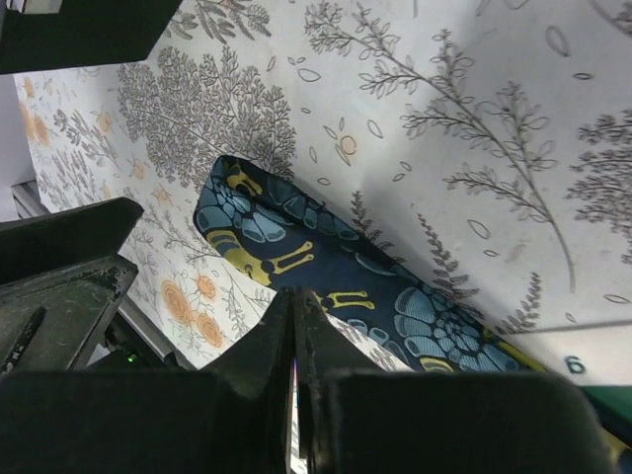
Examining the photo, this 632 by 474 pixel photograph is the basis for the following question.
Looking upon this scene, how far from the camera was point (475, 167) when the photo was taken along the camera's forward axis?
0.141m

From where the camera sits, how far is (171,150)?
25.4 cm

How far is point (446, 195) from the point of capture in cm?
15.1

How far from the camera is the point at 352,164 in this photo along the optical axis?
0.565 ft

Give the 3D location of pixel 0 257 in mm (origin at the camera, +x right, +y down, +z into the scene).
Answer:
(-155, 10, 201)

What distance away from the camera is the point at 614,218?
0.121 meters

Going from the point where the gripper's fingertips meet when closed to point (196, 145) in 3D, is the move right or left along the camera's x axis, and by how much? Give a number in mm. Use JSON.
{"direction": "left", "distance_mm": 60}

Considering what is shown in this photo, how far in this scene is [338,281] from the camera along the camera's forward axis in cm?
16.6

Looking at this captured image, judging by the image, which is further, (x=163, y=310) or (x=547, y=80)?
(x=163, y=310)

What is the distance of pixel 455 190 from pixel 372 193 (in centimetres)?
3.4

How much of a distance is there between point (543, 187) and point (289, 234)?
0.088 meters

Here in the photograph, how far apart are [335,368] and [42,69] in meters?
0.209

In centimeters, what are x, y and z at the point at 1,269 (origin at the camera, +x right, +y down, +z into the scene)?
(-15.6, 1.6, 20.4)

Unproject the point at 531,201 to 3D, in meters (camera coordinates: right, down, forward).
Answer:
(0.066, -0.011, 0.133)

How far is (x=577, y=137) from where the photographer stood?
120 millimetres

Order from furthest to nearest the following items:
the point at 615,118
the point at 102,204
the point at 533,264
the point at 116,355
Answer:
the point at 116,355 → the point at 102,204 → the point at 533,264 → the point at 615,118

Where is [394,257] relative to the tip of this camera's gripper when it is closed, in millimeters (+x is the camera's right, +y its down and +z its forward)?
(39, -12, 26)

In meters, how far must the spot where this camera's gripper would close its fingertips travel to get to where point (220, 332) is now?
0.166

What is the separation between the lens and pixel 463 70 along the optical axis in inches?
5.21

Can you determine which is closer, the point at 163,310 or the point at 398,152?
the point at 398,152

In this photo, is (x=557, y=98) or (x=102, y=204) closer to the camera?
(x=557, y=98)

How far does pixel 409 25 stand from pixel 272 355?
0.113 metres

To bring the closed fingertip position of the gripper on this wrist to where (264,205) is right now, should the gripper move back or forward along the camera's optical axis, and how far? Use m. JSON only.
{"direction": "forward", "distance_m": 0.026}

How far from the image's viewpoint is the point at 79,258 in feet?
0.701

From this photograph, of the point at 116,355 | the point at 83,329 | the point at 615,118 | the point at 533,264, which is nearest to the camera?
the point at 615,118

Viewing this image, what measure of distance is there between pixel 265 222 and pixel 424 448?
0.144 metres

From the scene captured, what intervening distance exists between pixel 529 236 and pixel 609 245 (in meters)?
0.021
